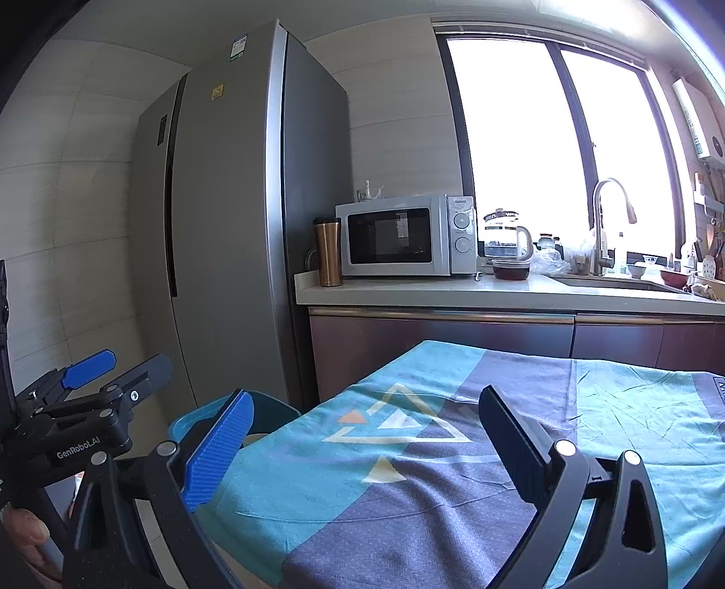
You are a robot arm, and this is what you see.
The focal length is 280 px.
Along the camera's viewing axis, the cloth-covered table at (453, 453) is 9.2 inches out.
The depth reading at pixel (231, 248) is 28.3 inches.
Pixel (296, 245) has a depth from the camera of 31.6 inches.
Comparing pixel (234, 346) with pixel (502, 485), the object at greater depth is pixel (234, 346).
